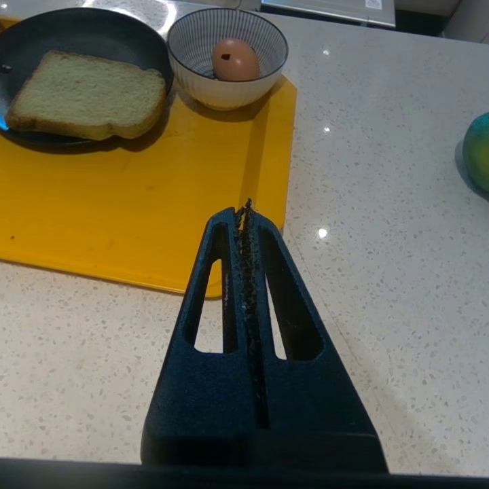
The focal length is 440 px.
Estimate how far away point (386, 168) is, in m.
0.42
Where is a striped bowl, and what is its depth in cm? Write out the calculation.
Position in the image: (208, 26)
Endpoints: (172, 67), (287, 48)
Apparent size = sqrt((287 - 172)^2 + (67 - 48)^2) = 117 px
Physical size ≈ 11.0 cm
Distance = focal length * physical size / apparent size = 440 * 11.0 / 117 = 41.4 cm
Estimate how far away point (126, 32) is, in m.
0.47
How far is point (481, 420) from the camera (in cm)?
30.1
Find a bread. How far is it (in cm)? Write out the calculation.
Position in the image: (90, 97)
Endpoints: (21, 88), (163, 106)
Apparent size = sqrt((163 - 21)^2 + (106 - 88)^2) = 143 px
Physical size ≈ 14.0 cm
Distance = focal length * physical size / apparent size = 440 * 14.0 / 143 = 43.1 cm
